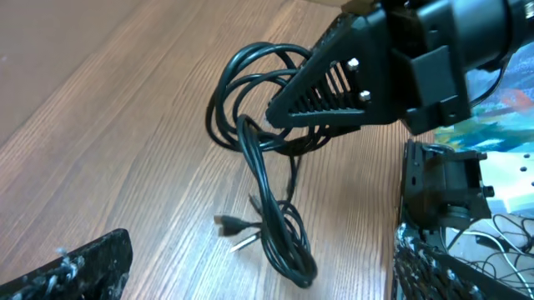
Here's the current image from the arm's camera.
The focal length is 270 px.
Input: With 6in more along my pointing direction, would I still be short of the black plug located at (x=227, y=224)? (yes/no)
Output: Yes
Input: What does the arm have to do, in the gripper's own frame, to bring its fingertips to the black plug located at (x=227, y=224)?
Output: In the end effector's own frame, reaching the black plug located at (x=227, y=224) takes a move of 6.8cm left, 23.9cm down and 28.2cm forward.
